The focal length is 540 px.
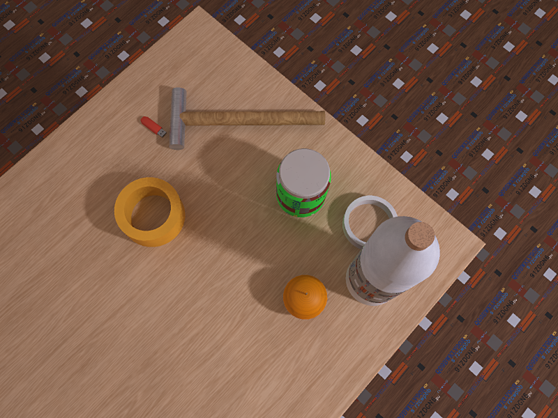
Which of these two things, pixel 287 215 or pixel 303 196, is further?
pixel 287 215

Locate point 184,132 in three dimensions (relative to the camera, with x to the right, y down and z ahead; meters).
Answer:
(-0.167, -0.135, 0.961)

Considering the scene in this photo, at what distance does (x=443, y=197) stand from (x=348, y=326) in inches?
37.39

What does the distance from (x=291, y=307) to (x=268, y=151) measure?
0.948 ft

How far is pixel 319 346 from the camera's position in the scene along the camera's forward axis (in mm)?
874

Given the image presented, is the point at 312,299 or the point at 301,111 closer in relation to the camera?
the point at 312,299

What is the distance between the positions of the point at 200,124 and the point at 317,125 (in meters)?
0.208

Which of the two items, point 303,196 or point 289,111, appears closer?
point 303,196

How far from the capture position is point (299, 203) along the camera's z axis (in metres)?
0.851

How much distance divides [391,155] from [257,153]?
882 millimetres

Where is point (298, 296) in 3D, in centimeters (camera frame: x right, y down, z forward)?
(2.9, 13.4, 83.3)

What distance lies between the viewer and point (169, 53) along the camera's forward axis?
3.355ft

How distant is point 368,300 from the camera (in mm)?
849

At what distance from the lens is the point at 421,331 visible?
1592 mm

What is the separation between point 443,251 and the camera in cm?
92.2

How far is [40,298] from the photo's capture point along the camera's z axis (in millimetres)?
889

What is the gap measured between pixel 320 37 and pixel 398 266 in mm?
1385

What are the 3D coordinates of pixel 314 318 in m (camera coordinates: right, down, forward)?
(0.059, 0.179, 0.886)

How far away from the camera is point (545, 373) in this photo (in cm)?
156.3

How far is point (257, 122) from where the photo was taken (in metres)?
0.964

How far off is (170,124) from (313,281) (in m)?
0.378
